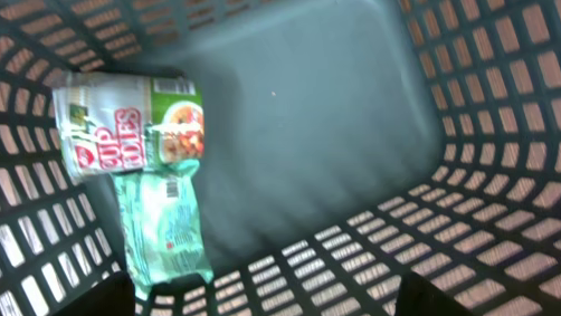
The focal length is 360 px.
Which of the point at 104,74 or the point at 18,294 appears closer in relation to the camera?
the point at 18,294

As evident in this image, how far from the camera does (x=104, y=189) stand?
337 millimetres

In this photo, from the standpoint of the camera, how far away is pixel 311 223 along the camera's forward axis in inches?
15.00

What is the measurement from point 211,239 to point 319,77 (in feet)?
0.661

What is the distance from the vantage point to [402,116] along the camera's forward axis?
0.405m

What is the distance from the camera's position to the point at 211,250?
0.363 m

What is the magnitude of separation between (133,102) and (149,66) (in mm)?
87

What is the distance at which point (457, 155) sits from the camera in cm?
38.0

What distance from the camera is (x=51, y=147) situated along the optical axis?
28.2 cm

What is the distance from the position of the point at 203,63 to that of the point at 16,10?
6.78 inches

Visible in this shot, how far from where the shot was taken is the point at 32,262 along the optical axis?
216 millimetres

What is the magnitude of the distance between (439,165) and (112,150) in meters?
0.327

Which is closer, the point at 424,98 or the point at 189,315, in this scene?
the point at 189,315

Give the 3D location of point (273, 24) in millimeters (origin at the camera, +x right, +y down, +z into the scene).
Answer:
(-8, -137, 372)

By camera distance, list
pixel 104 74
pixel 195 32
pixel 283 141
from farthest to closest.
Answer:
pixel 283 141
pixel 195 32
pixel 104 74

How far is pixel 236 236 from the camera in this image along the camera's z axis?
1.209ft

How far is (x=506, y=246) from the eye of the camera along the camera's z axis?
0.250 metres

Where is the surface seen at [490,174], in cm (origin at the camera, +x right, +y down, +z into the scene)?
(18.5, 1.5, 33.1)

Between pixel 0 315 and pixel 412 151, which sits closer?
pixel 0 315

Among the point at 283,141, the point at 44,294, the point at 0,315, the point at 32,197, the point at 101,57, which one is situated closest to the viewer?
the point at 0,315

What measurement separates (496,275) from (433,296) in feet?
0.598

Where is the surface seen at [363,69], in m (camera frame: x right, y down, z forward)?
(0.088, -0.094, 0.395)

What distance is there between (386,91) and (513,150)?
13.4 cm
